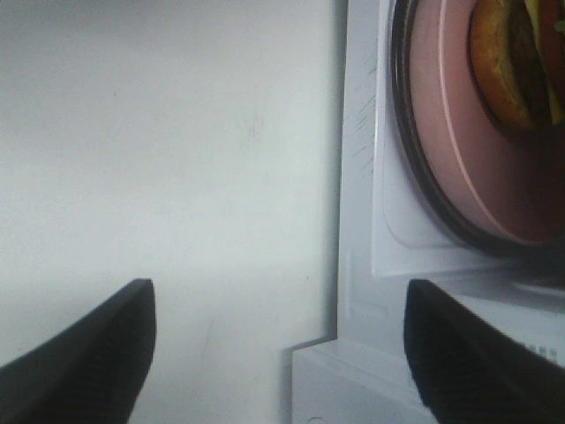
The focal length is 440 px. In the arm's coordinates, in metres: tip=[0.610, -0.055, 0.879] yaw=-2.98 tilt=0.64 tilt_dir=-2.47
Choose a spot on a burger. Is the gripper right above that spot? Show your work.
Burger: at (516, 62)
Spot straight below the gripper: (140, 240)
Gap right in the image ~ 0.202 m
Gap up in the image ~ 0.102 m
Image right, in the arm's axes = (cos(yaw), sin(yaw)) = (cos(-2.98), sin(-2.98)) = (-0.987, -0.161)
Image up, in the arm's axes = (-sin(yaw), cos(yaw)) = (0.161, -0.987)
Move = gap right * image right + gap up * image up = 0.202 * (-0.987, -0.161) + 0.102 * (0.161, -0.987) = (-0.183, -0.133) m
Goal = tip + move = (0.610, -0.055) + (-0.183, -0.133) = (0.427, -0.188) m
Length of the move = sqrt((-0.183)**2 + (-0.133)**2) = 0.226 m
Lined up (within 0.02 m)? 0.226 >= 0.02, so no
